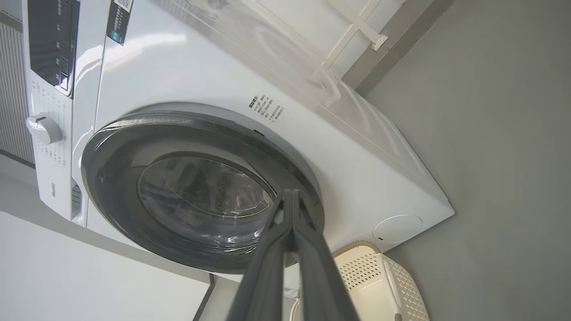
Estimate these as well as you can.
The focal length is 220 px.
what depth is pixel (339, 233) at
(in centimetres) Approx. 48.6 centimetres
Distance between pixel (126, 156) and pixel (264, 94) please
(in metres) Approx. 0.250 metres
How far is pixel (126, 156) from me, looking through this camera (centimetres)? Approx. 35.0 centimetres
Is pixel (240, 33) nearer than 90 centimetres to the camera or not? Yes
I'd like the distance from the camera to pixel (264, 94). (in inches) Approx. 12.2 inches
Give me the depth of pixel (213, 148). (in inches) Approx. 12.8 inches
